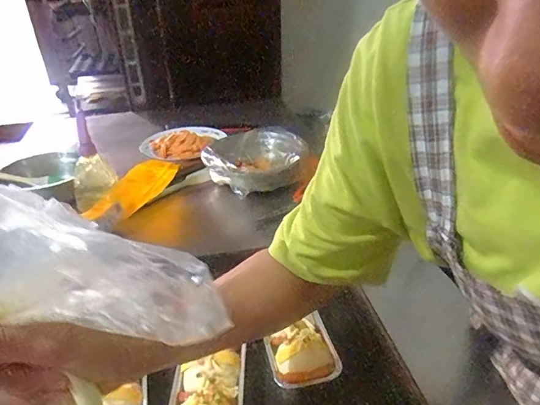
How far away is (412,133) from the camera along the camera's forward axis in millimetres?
267

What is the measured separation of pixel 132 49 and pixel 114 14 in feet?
0.38

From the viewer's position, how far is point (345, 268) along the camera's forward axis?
1.213 ft

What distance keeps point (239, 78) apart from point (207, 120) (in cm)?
18.3

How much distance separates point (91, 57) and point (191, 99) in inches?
55.22

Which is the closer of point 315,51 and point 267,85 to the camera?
point 315,51

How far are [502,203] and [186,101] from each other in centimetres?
128.0

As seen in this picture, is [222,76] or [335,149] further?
[222,76]

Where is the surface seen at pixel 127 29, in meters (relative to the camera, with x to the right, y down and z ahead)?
(-0.423, -0.515, 1.252)

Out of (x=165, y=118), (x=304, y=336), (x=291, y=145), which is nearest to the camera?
(x=304, y=336)

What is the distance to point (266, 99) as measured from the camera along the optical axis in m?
1.48

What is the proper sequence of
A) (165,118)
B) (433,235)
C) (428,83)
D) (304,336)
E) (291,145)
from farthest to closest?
1. (165,118)
2. (291,145)
3. (304,336)
4. (433,235)
5. (428,83)

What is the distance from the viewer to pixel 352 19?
1.32 meters

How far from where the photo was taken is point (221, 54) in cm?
131.9

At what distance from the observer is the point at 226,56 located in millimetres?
1330

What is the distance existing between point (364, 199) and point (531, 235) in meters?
0.12

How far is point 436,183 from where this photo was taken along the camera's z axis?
0.883ft

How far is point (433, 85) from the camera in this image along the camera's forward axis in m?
0.25

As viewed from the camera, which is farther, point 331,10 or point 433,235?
point 331,10

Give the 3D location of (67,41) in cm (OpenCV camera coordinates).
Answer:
(-105.8, -84.0, 220.4)

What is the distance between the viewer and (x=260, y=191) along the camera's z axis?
0.82 m

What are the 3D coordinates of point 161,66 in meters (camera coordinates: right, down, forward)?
(-0.347, -0.436, 1.355)

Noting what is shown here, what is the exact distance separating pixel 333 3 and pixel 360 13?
0.442 feet
